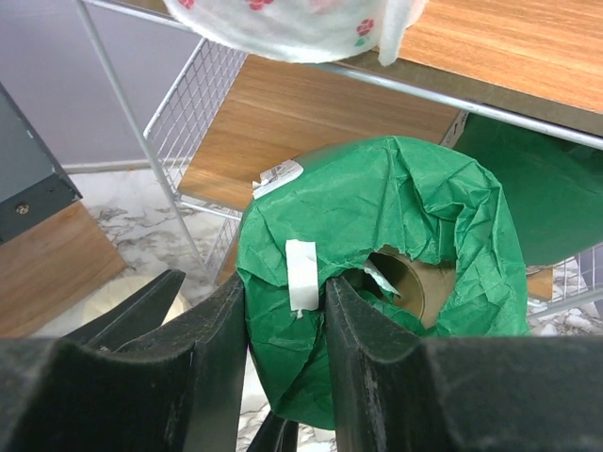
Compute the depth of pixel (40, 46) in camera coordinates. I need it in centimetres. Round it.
The camera is 40 centimeters from pixel (40, 46).
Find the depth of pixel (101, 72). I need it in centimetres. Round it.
Somewhere near 44 centimeters.
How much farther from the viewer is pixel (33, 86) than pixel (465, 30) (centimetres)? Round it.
That's about 32 centimeters.
